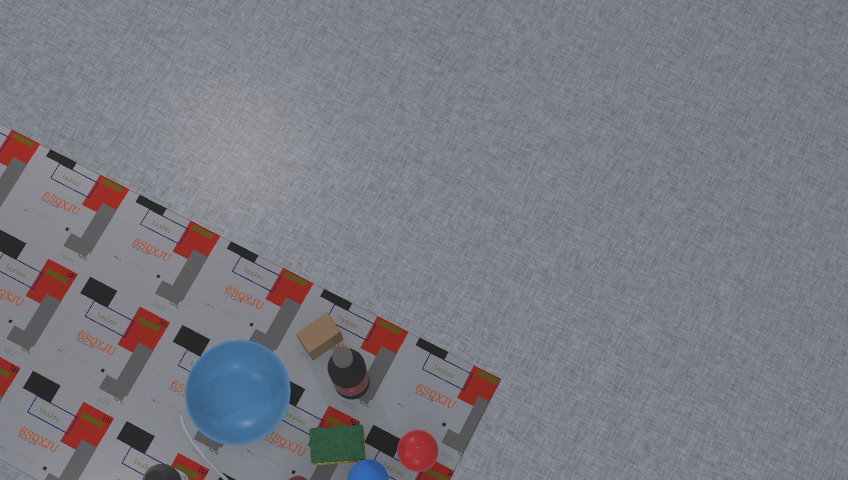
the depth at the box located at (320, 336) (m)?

approximately 2.14 meters

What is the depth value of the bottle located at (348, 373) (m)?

approximately 2.01 meters

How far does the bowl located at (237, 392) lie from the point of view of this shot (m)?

approximately 2.18 meters

